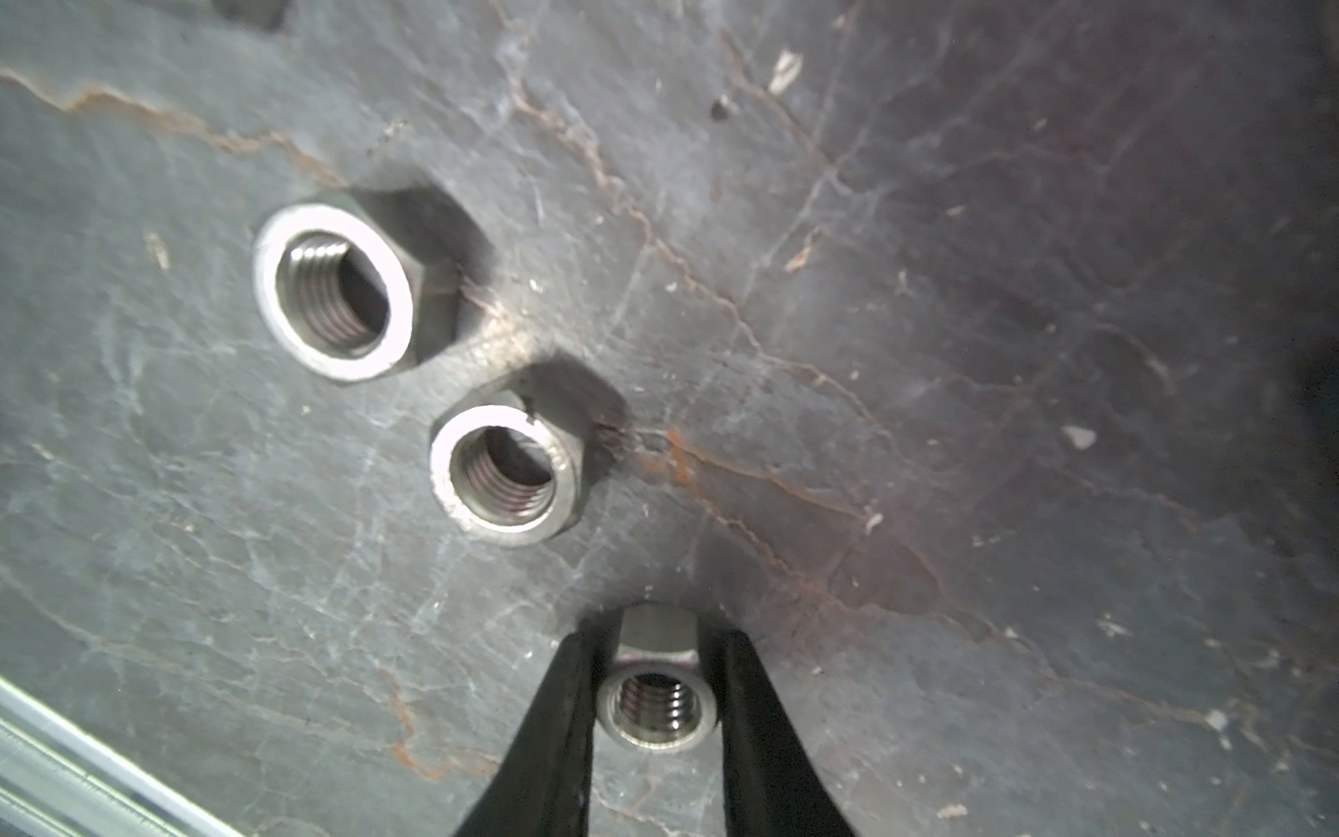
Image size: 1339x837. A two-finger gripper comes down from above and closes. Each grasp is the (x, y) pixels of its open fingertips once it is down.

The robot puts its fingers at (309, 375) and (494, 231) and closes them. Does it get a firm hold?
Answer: Yes

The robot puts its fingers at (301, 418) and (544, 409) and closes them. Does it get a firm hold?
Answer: No

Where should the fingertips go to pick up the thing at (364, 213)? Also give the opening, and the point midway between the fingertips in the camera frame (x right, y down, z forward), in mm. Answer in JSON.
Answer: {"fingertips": [[240, 308], [531, 280]], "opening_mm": 49, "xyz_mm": [-44, -16, 74]}

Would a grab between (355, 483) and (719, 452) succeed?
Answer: Yes

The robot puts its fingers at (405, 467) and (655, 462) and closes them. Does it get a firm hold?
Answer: Yes

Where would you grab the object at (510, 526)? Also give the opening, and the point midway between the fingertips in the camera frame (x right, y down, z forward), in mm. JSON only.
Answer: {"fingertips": [[404, 444], [649, 443]], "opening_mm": 43, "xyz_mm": [-23, 7, 81]}

